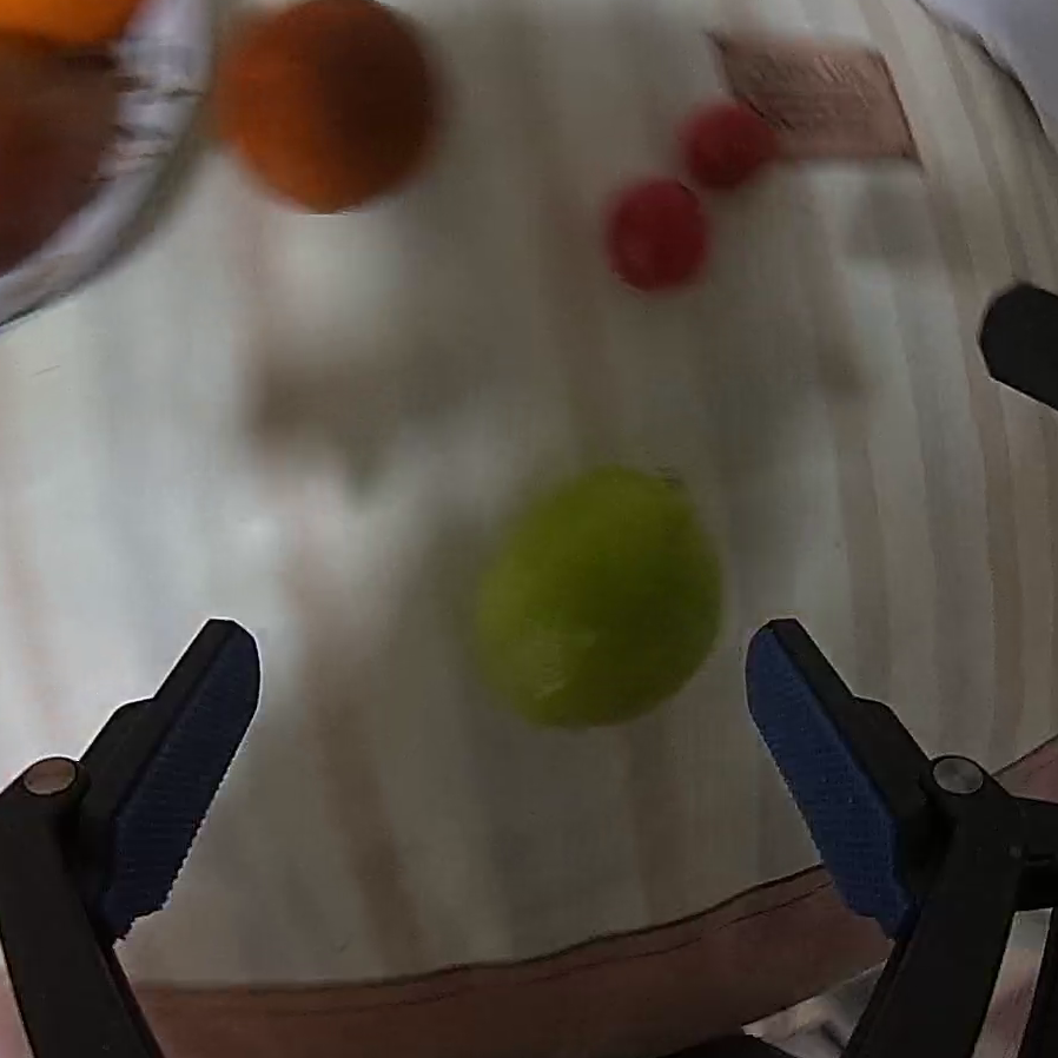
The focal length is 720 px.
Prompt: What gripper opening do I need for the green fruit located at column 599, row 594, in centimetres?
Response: It's about 5.8 cm across.

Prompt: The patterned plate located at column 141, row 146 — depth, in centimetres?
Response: Close to 15.8 cm.

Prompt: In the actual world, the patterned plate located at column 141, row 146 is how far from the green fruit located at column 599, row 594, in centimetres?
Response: approx 15.4 cm

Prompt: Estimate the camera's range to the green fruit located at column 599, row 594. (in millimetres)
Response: 143 mm.

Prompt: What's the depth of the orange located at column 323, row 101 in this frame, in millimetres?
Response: Looks like 141 mm.

